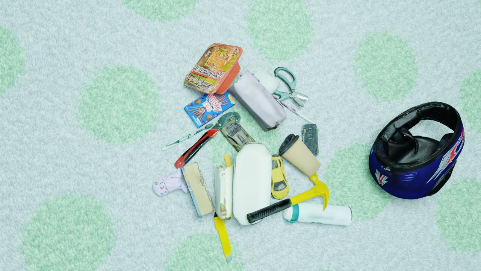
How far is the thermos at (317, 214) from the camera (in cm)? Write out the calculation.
Edges: (283, 211), (352, 216)
Real span across the view ≈ 23.2 cm
Apparent span = √((352 - 283)² + (216 - 211)²) = 69 px
Focal length ≈ 340 px
Depth = focal length × real span / apparent span = 340 × 23.2 / 69 = 114.3 cm
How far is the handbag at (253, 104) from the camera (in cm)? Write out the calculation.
Edges: (238, 80), (278, 125)
Real span across the view ≈ 19.9 cm
Apparent span = √((278 - 238)² + (125 - 80)²) = 60 px
Depth = focal length × real span / apparent span = 340 × 19.9 / 60 = 112.8 cm
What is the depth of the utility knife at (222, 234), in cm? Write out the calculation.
Edges: (215, 212), (228, 262)
Real span across the view ≈ 17.2 cm
Apparent span = √((228 - 215)² + (262 - 212)²) = 52 px
Depth = focal length × real span / apparent span = 340 × 17.2 / 52 = 112.5 cm
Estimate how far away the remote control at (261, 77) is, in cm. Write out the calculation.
Edges: (244, 67), (277, 88)
Real span across the view ≈ 13.4 cm
Apparent span = √((277 - 244)² + (88 - 67)²) = 39 px
Depth = focal length × real span / apparent span = 340 × 13.4 / 39 = 116.8 cm
